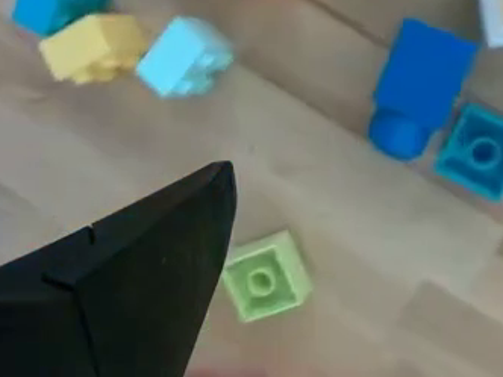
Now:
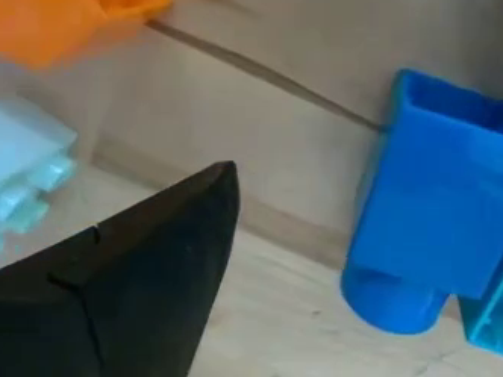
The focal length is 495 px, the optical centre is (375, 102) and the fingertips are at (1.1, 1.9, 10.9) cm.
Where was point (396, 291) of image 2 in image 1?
[400, 121]
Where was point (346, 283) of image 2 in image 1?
[372, 126]
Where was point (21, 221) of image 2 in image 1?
[200, 84]
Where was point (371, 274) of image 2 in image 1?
[387, 113]
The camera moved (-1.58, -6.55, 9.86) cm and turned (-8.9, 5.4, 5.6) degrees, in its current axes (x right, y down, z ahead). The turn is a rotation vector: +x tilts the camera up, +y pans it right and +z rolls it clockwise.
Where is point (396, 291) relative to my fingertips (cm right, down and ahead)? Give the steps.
In image 1: (400, 121)
Lens distortion: small
Without the rotation = (400, 121) rotated by (8.9, -5.4, -5.6) degrees = (351, 44)
Disparity in y = 44 − 291 = -247 px
Pixels from centre = 44 − 102 = -58 px
Depth = (focal length × move down − pixels from centre × move ahead) ÷ disparity = (495 × (-6.55) − (-58) × 9.86) ÷ (-247) = (-3242.25 − (-571.88)) ÷ (-247) = -2670.37 ÷ (-247) = 10.8 cm
Right of the camera = (x − centre x) × depth ÷ focal length = (396 − 375) × 10.8 ÷ 495 = 0.5 cm
Down from the camera = (y − centre y) × depth ÷ focal length = (291 − 102) × 10.8 ÷ 495 = 4.1 cm
Offset = (right, down, depth) − fingertips = (0.5, 4.1, 10.8) − (1.1, 1.9, 10.9) = (-0.6, 2.2, -0.1) cm
If I closed now, would that point be between the fingertips? no
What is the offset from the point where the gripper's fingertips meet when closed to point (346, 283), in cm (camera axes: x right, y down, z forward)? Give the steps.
In image 1: (372, 126)
Lens distortion: small
Without the rotation = (372, 126) rotated by (8.9, -5.4, -5.6) degrees = (324, 51)
Disparity in y = 51 − 283 = -232 px
Pixels from centre = 51 − 102 = -51 px
Depth = (focal length × move down − pixels from centre × move ahead) ÷ disparity = (495 × (-6.55) − (-51) × 9.86) ÷ (-232) = (-3242.25 − (-502.86)) ÷ (-232) = -2739.39 ÷ (-232) = 11.8 cm
Right of the camera = (x − centre x) × depth ÷ focal length = (346 − 375) × 11.8 ÷ 495 = -0.7 cm
Down from the camera = (y − centre y) × depth ÷ focal length = (283 − 102) × 11.8 ÷ 495 = 4.3 cm
Offset = (right, down, depth) − fingertips = (-0.7, 4.3, 11.8) − (1.1, 1.9, 10.9) = (-1.8, 2.4, 0.9) cm
If I closed now, would that point be between the fingertips? no
